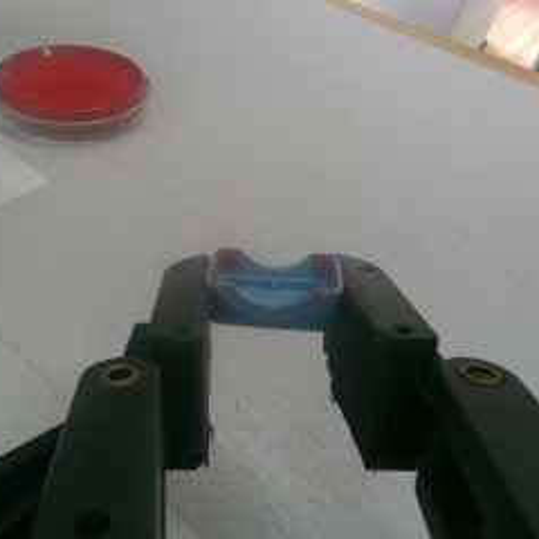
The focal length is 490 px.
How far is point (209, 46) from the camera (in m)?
0.332
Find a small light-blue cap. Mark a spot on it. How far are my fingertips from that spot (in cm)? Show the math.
Where the fingertips would meet: at (264, 297), depth ≈ 11.2 cm
Small light-blue cap: at (272, 288), depth ≈ 8.3 cm
Ahead = object depth − fingertip depth = 8.3 − 11.2 = -2.9 cm
Right of the fingertips ≈ -0.1 cm
Down from the fingertips ≈ -0.3 cm
Straight-line distance = √(ahead² + right² + down²) = √((-2.9)² + (-0.1)² + (-0.3)²) = 2.9 cm
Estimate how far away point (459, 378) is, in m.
0.065
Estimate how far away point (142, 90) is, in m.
0.250
